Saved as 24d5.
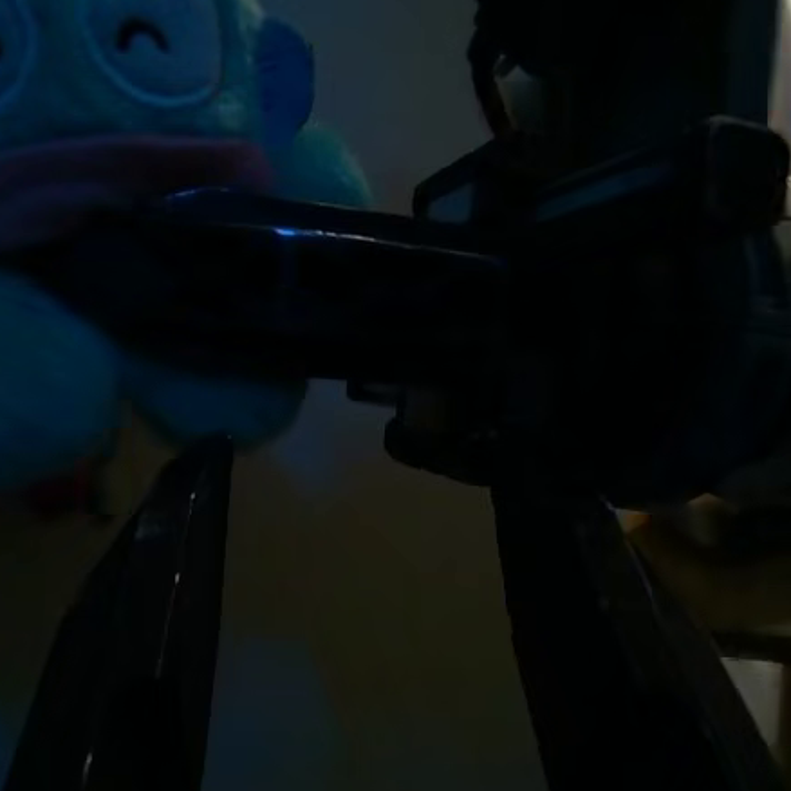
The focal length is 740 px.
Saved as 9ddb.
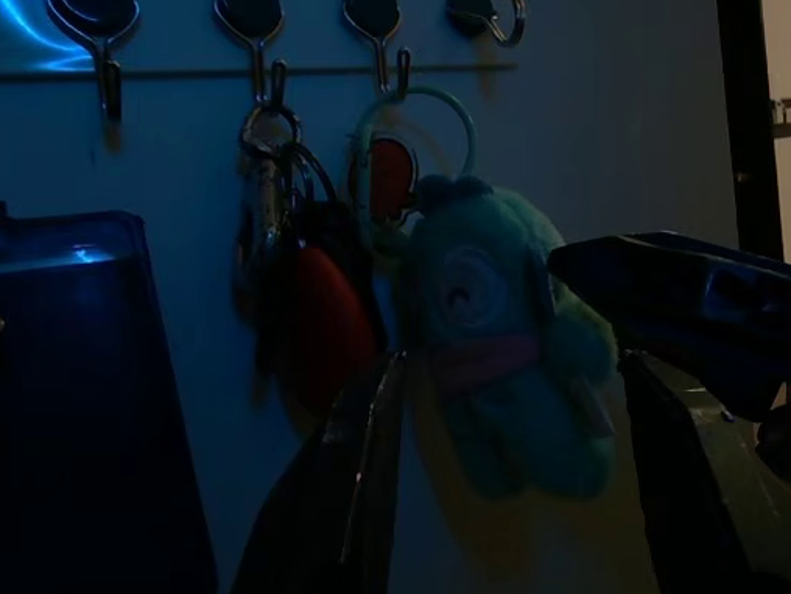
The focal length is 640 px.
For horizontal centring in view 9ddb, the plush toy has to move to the left.
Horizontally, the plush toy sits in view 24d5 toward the left.
